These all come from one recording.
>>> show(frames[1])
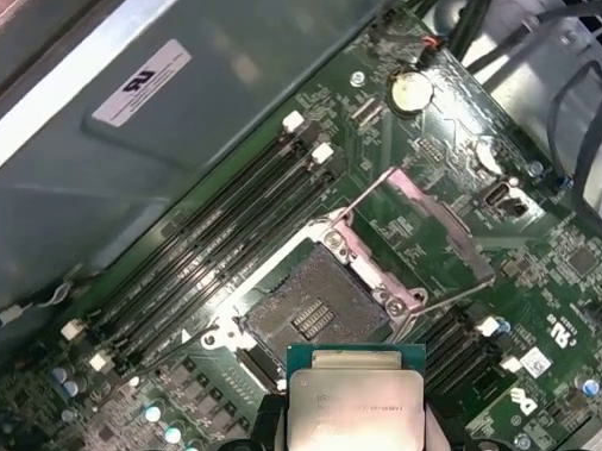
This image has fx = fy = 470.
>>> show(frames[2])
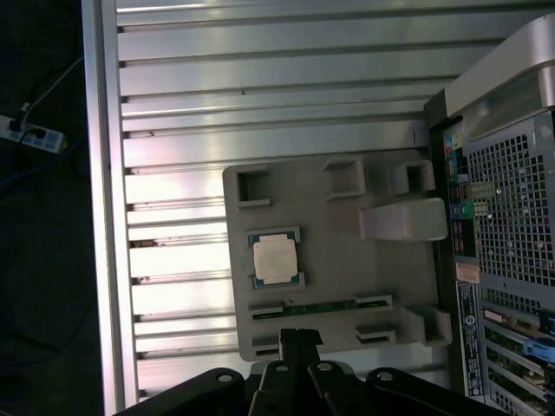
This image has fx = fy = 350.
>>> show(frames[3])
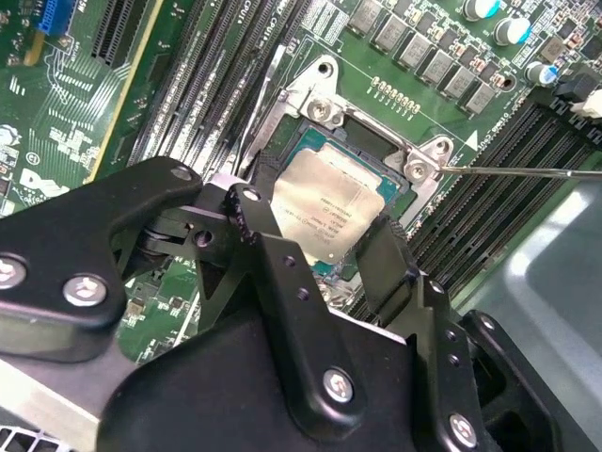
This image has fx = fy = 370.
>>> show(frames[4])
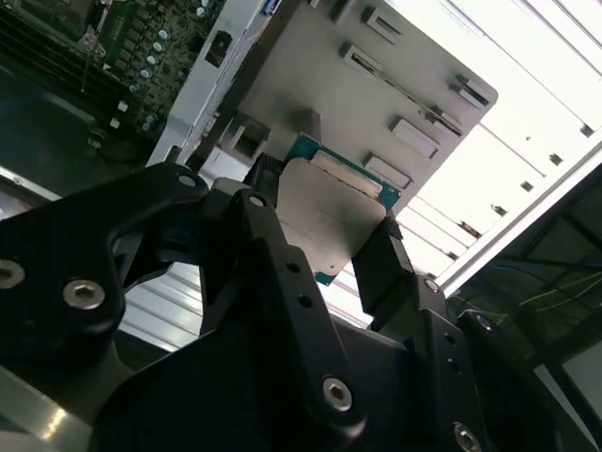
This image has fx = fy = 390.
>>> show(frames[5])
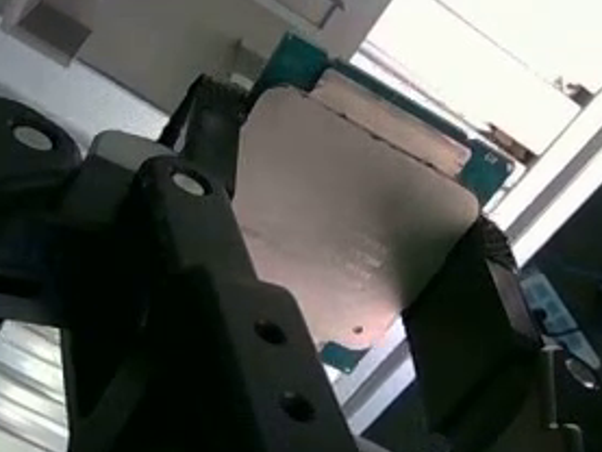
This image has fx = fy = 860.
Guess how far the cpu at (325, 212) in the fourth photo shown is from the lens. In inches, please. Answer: 5.8
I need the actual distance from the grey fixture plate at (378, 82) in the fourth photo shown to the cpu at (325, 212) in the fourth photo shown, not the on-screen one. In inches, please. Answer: 11.1
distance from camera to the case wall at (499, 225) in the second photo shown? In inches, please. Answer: 11.2
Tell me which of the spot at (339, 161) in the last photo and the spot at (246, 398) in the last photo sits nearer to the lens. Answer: spot at (246, 398) in the last photo
